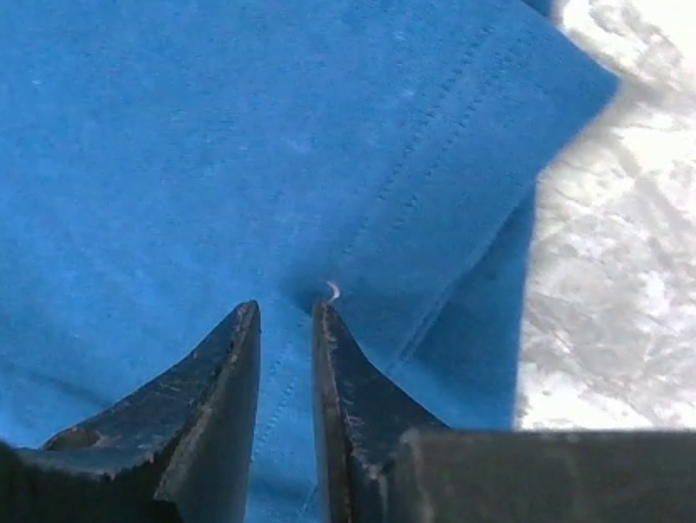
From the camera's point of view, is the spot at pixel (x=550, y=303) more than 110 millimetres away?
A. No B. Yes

B

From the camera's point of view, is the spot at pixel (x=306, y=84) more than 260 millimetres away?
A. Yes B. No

B

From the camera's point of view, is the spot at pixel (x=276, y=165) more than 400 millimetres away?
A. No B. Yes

A

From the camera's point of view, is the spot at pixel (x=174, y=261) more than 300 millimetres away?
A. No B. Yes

A

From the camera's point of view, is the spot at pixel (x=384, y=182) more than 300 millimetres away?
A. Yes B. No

B

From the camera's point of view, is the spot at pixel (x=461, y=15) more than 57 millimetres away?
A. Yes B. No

A

